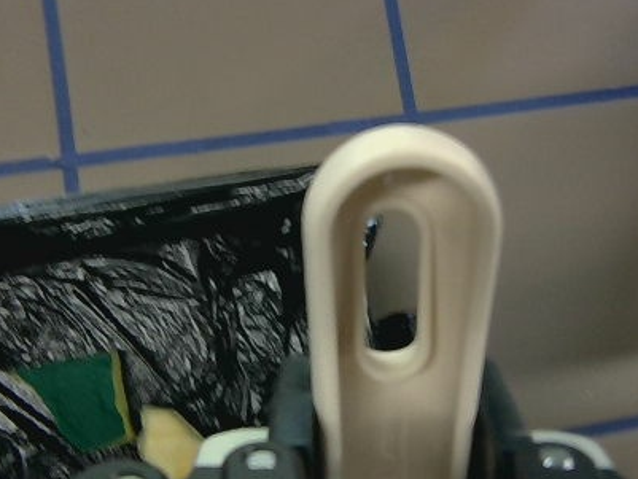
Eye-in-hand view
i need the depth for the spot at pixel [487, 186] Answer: The spot at pixel [487, 186] sits about 11.8cm away.
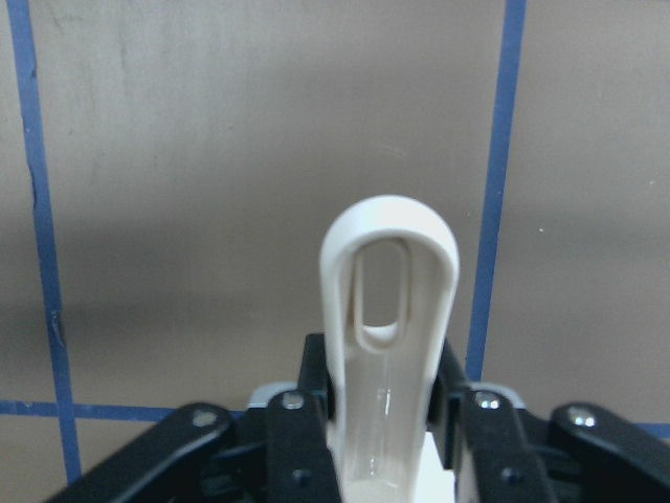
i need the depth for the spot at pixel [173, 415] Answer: The spot at pixel [173, 415] sits about 10.2cm away.
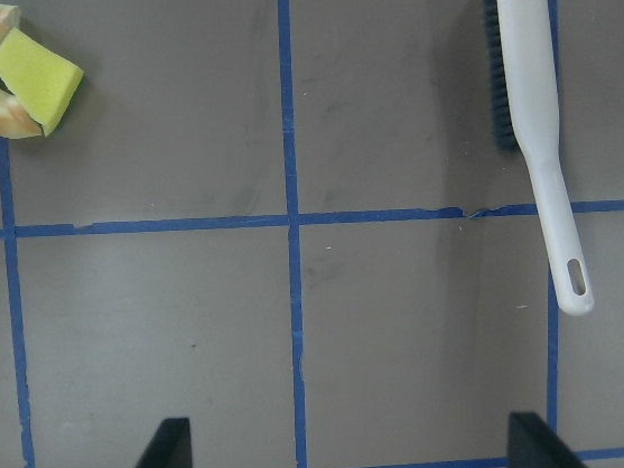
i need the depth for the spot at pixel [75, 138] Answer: The spot at pixel [75, 138] sits about 44.3cm away.
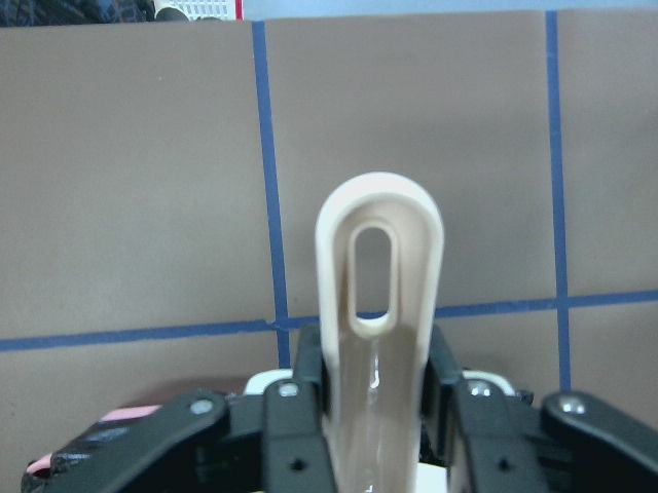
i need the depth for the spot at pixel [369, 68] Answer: The spot at pixel [369, 68] sits about 41.3cm away.
